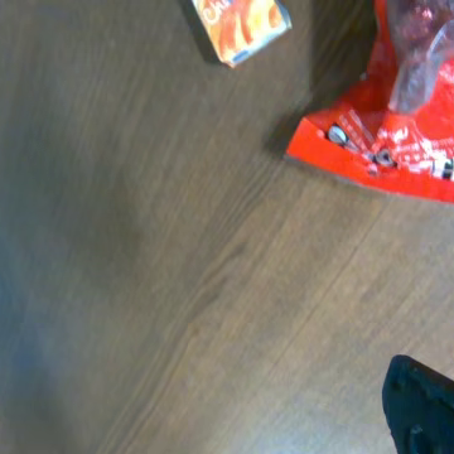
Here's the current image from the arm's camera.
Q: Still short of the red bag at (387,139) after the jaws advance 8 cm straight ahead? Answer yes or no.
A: Yes
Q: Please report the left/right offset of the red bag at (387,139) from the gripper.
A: Right: 12.1 cm
